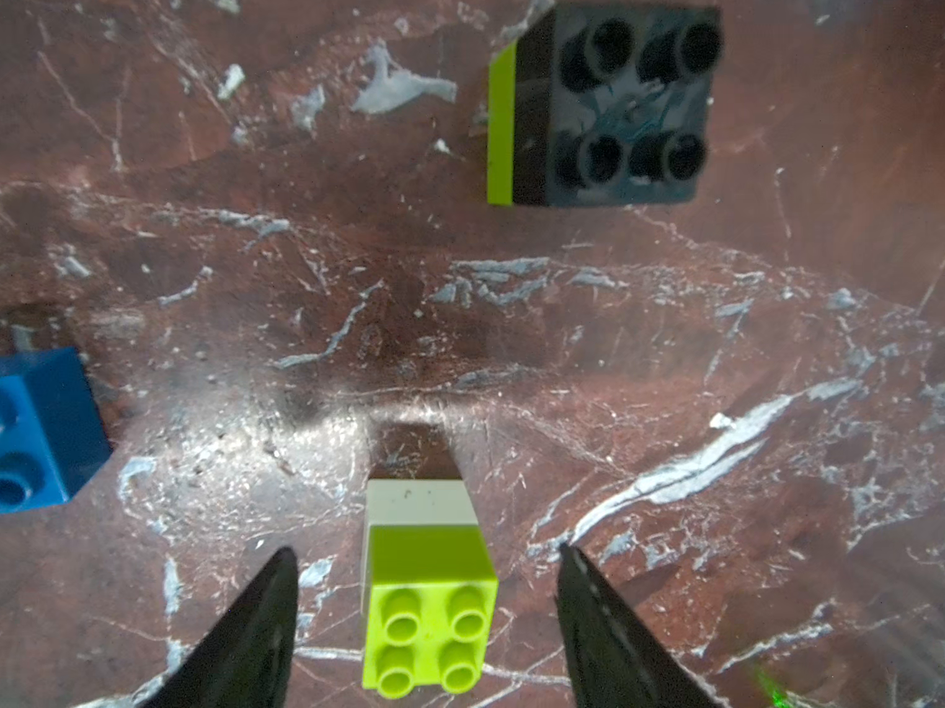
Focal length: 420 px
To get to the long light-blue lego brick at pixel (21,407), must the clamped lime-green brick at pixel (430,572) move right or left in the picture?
left
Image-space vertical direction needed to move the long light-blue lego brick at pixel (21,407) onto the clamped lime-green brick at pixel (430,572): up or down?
down
